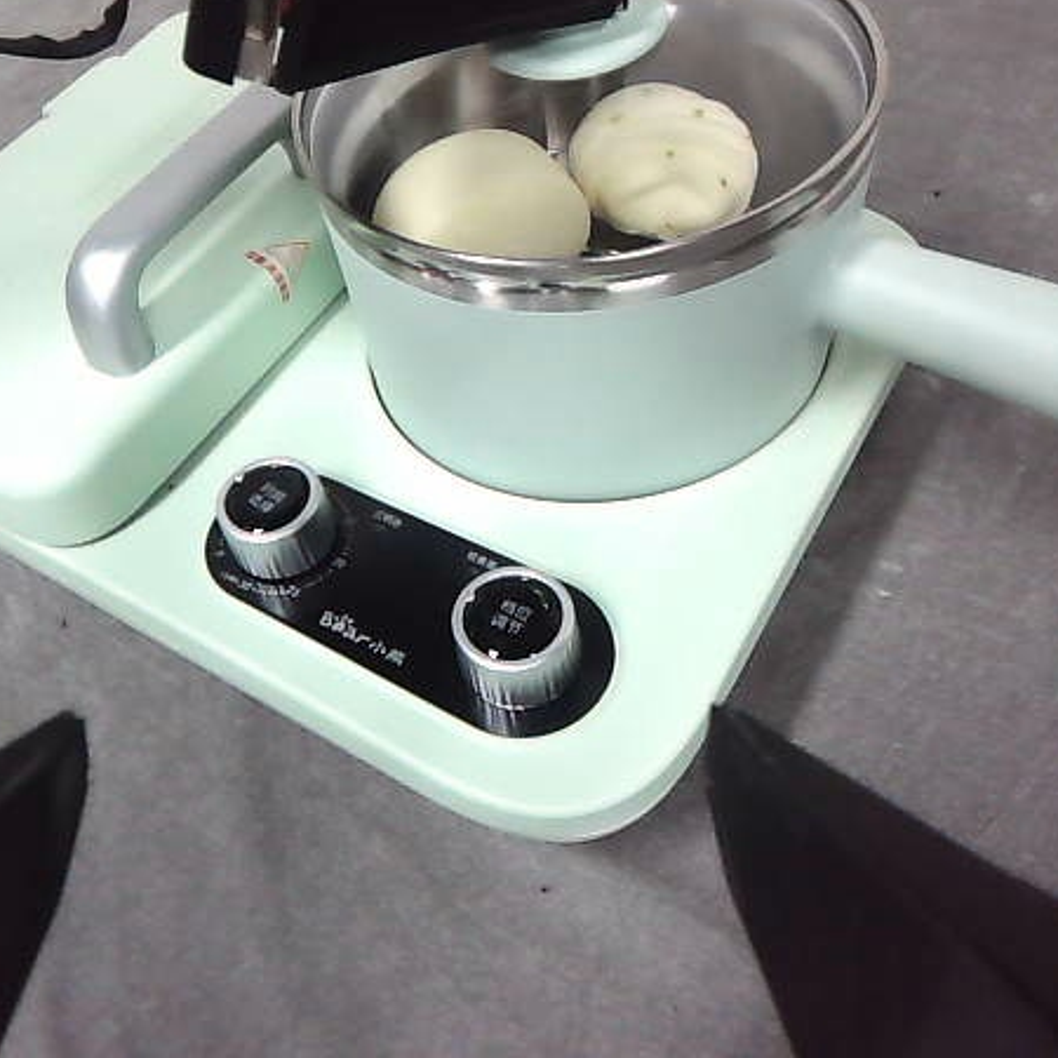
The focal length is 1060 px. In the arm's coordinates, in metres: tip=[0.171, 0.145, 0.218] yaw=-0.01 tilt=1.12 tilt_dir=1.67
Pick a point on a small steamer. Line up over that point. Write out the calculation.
Small steamer: pixel (612, 377)
Where the gripper would land: below the image
Gap right in the image ≈ 0.038 m
Gap up in the image ≈ 0.147 m
Image right, in the arm's axes = (cos(yaw), sin(yaw)) = (cos(-0.01), sin(-0.01)) = (1.000, -0.010)
Image up, in the arm's axes = (-sin(yaw), cos(yaw)) = (0.010, 1.000)
Move = gap right × image right + gap up × image up = 0.038 × (1.000, -0.010) + 0.147 × (0.010, 1.000) = (0.039, 0.147) m
Target = tip + move = (0.171, 0.145) + (0.039, 0.147) = (0.210, 0.292) m
Length of the move = √(0.039² + 0.147²) = 0.152 m
Already lined up (within 0.02 m)? 0.152 ≥ 0.02, so no
